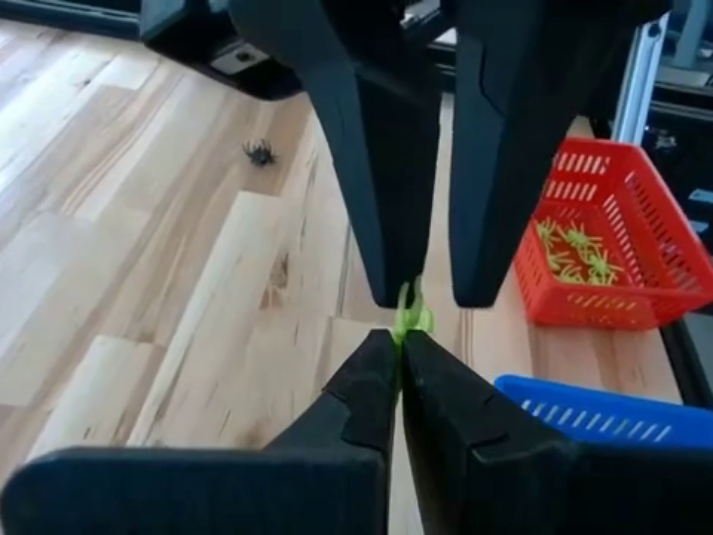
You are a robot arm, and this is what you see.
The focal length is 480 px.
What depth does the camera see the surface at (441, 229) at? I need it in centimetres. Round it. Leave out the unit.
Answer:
38
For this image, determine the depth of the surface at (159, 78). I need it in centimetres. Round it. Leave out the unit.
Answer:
47
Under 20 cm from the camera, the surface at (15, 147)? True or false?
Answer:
false
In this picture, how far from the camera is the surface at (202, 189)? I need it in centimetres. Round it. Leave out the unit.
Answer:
37
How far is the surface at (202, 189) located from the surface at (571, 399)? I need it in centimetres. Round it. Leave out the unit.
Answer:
29
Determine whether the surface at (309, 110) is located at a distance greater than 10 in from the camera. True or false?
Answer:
true
